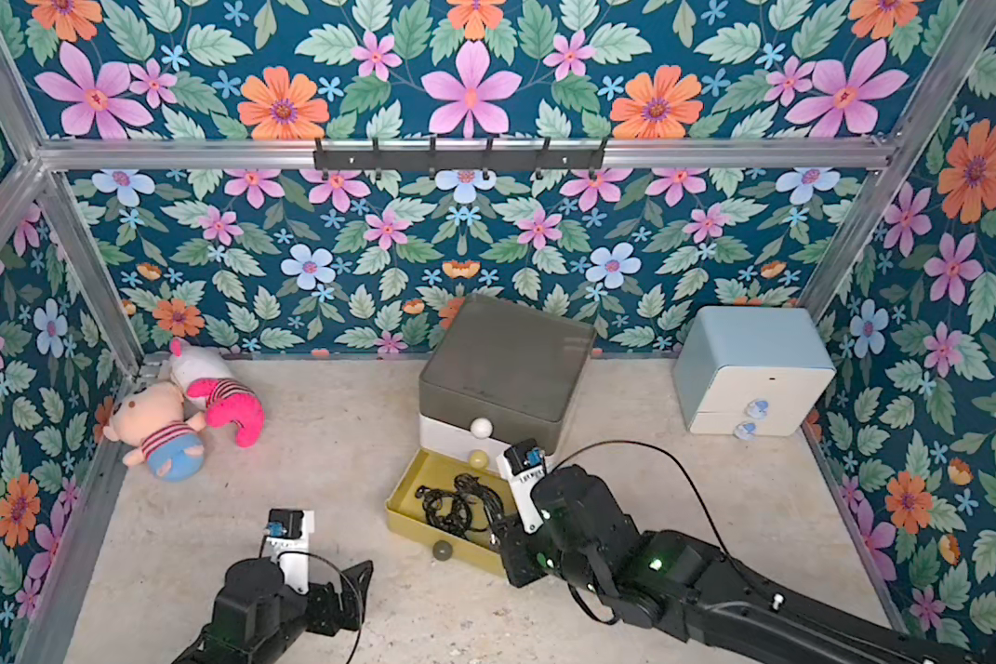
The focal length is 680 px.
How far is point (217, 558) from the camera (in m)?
0.988
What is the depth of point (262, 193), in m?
1.018
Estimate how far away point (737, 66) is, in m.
0.869
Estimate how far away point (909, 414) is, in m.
0.960
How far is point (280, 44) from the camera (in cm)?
84.5
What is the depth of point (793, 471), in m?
1.091
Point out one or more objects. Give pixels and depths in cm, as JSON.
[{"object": "blue pig plush toy", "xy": [150, 415], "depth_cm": 105.3}, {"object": "black hook rail", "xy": [487, 160], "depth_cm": 93.9}, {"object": "pink white plush toy", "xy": [207, 379], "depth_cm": 105.8}]
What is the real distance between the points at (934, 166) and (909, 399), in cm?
31.3
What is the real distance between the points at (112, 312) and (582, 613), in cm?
91.6
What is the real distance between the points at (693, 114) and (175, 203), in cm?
75.2
